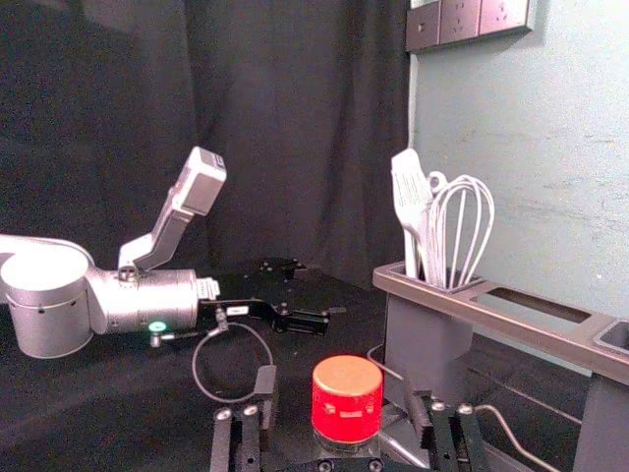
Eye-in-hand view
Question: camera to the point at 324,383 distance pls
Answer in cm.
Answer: Depth: 15.3 cm.

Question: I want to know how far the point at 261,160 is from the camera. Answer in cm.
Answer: Maybe 83.0 cm.

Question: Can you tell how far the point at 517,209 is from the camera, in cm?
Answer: It's roughly 78.2 cm from the lens.

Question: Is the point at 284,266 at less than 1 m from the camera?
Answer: Yep

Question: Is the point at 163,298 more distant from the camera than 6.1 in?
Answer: Yep

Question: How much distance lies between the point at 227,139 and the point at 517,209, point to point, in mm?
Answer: It comes to 606 mm.

